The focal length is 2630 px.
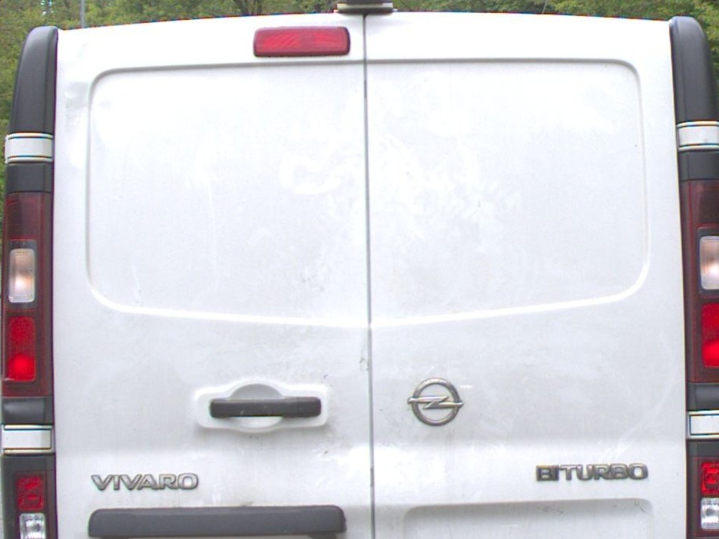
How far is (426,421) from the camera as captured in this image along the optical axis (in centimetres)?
606

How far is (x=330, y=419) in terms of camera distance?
6.08 m

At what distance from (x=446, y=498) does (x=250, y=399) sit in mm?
506

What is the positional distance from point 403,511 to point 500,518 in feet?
0.73

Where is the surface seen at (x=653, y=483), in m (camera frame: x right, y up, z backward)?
(0.68, -0.50, -6.12)

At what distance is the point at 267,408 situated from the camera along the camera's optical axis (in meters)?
6.10

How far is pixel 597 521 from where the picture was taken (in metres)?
6.08

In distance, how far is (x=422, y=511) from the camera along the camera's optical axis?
608 centimetres

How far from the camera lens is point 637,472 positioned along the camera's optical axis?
6.10m

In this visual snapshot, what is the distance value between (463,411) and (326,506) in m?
0.39

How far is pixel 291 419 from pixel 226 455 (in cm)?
18

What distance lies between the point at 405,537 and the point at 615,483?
0.50 metres

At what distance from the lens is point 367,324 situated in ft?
20.0

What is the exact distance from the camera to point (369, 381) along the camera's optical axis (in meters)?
6.08

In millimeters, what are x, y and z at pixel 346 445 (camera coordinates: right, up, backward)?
(-31, -405, -6101)

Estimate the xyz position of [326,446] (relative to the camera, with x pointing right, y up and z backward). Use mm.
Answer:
(-75, -405, -6092)

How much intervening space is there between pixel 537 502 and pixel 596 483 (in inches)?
5.7

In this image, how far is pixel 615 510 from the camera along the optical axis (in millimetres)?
6092
